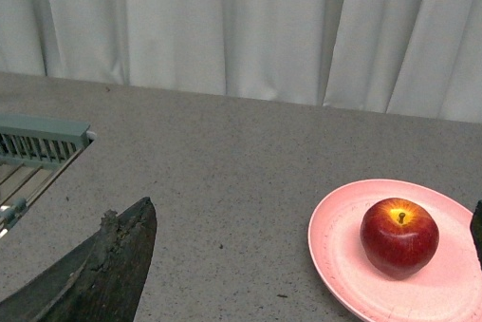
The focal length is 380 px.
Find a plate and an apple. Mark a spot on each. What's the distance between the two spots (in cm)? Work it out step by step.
Plate: pixel (347, 265), depth ~ 43.2 cm
Apple: pixel (399, 236), depth ~ 38.5 cm
Offset across the image ~ 6.2 cm
Depth offset = 43.2 - 38.5 = 4.7 cm
Total distance = sqrt(offset across the image**2 + depth offset**2) = sqrt(6.2**2 + 4.7**2) = 7.8 cm
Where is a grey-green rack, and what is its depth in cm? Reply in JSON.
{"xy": [29, 142], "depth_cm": 65.7}
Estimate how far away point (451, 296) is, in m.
0.41
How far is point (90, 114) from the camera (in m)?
0.71
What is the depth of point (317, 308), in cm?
39.0
